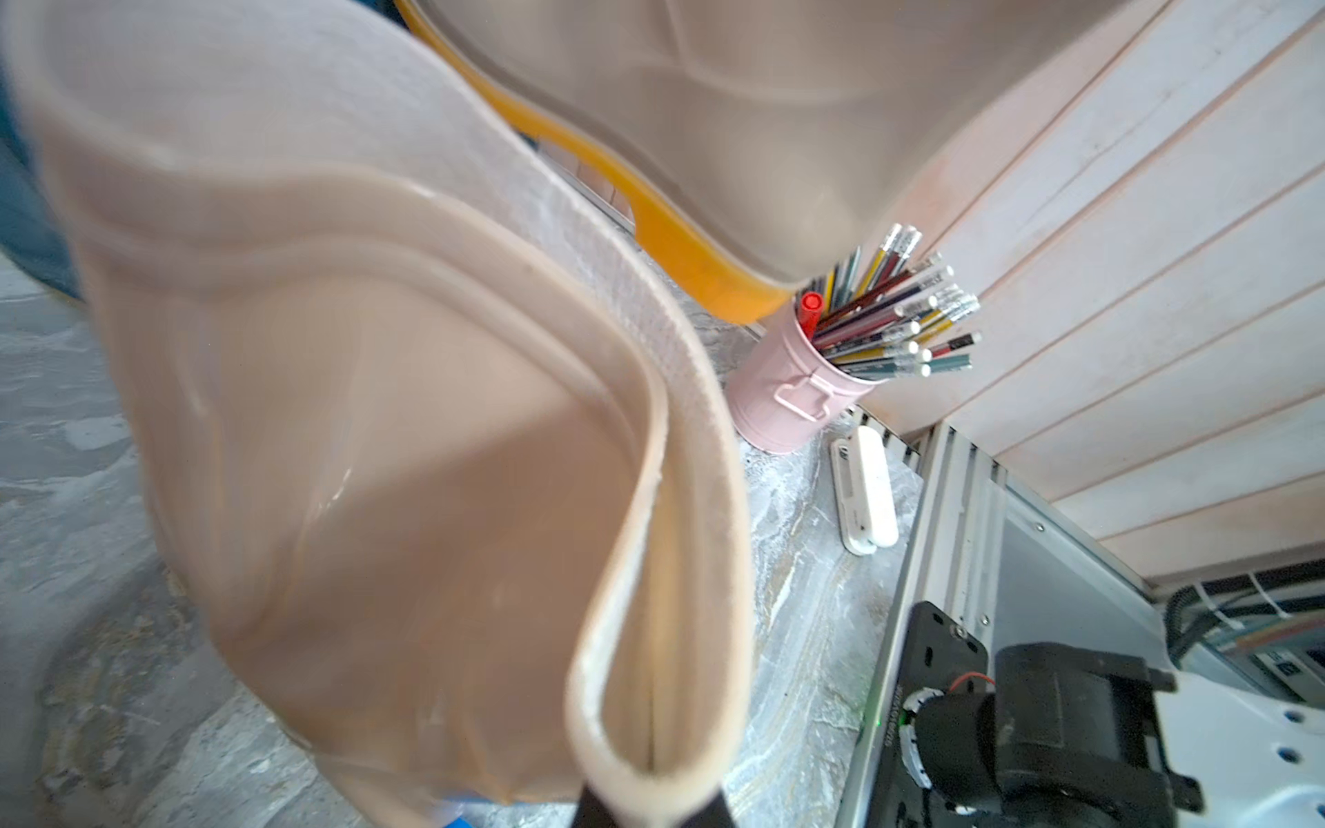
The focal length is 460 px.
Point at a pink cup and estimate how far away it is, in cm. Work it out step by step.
Location: (789, 392)
Endpoints: (747, 358), (830, 421)
Apparent span = sqrt((830 - 747)**2 + (421 - 358)**2) = 104 px
Actual span ~ 8.2 cm
Depth = focal length * actual span / apparent span = 460 * 8.2 / 104 = 36.3 cm
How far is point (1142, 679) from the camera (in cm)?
23.8
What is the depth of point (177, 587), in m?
0.24
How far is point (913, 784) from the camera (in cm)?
32.1
